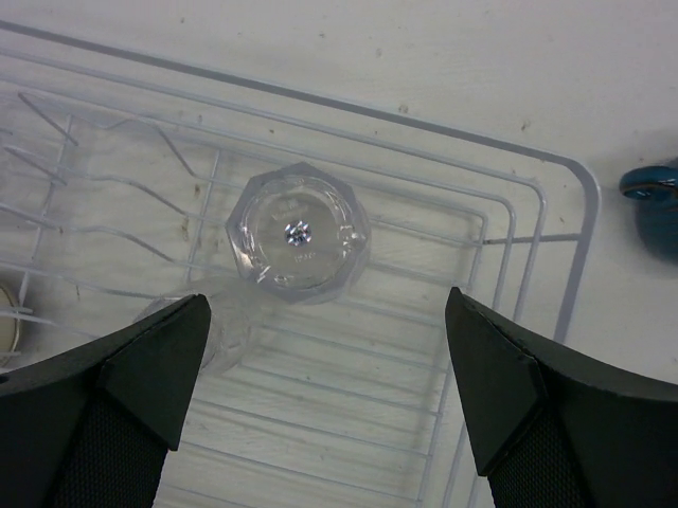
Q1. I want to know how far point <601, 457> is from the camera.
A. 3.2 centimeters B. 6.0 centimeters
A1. B

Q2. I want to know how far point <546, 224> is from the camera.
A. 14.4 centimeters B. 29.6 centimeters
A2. B

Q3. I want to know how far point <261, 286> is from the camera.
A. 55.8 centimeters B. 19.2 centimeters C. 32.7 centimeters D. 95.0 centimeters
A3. B

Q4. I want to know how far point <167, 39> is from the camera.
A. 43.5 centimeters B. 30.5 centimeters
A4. B

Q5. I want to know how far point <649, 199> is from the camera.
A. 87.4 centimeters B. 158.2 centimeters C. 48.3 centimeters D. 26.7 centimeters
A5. D

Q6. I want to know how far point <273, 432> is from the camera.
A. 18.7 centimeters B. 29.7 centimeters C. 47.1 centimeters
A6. B

